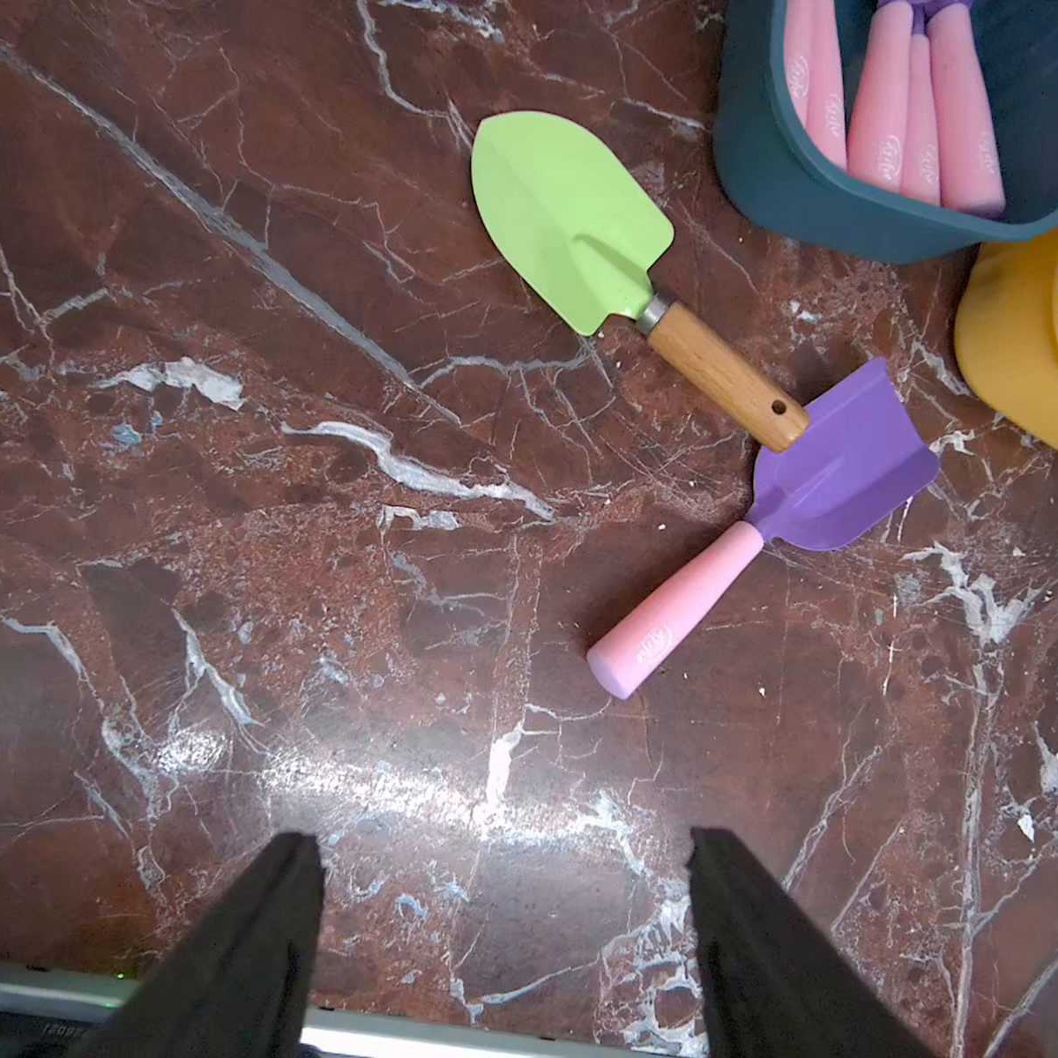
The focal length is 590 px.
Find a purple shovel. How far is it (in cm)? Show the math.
Pixel: (825, 487)
Edge pixels: (612, 629), (908, 417)
Apparent size = sqrt((908 - 612)**2 + (629 - 417)**2) = 364 px
Actual size ~ 18.5 cm
Depth = focal length * actual size / apparent size = 590 * 18.5 / 364 = 30.0 cm
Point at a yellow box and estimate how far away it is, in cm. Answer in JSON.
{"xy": [1025, 376], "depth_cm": 28.8}
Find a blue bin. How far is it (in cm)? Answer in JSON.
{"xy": [1043, 41], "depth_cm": 28.0}
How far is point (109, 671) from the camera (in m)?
0.24
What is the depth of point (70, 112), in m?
0.24
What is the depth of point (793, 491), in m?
0.30
